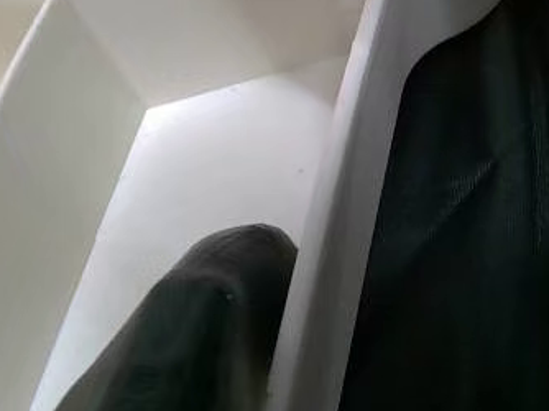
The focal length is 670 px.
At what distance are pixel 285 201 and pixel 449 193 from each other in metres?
0.028

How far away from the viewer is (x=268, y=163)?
12.4cm

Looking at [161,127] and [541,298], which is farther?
[161,127]

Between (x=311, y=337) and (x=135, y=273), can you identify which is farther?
(x=135, y=273)

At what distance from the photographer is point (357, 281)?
9.4 centimetres

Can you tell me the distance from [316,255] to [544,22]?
0.256ft

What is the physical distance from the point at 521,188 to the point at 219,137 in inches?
2.32

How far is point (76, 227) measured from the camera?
0.123 m

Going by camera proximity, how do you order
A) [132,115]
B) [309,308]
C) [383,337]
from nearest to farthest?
[309,308]
[383,337]
[132,115]

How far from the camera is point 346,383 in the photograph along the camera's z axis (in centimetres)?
9.4

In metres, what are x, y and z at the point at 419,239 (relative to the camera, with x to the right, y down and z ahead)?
(0.024, 0.005, 0.107)

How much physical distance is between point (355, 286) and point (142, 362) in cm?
3.6

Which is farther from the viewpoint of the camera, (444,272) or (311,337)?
(444,272)

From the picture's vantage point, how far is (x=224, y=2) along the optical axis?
4.70 inches

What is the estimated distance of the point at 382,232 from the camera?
110 millimetres

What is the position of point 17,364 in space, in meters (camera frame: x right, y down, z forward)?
(-0.040, 0.025, 0.113)

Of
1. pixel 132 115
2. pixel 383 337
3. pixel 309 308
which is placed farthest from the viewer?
pixel 132 115

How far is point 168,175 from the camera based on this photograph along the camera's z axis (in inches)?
5.25

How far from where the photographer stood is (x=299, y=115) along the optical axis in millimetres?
128

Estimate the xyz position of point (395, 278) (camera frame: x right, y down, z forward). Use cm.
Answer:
(1.9, 1.1, 10.4)

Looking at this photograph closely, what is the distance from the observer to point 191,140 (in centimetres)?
13.6

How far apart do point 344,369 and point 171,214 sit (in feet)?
0.164

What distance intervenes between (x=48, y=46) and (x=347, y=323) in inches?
2.74
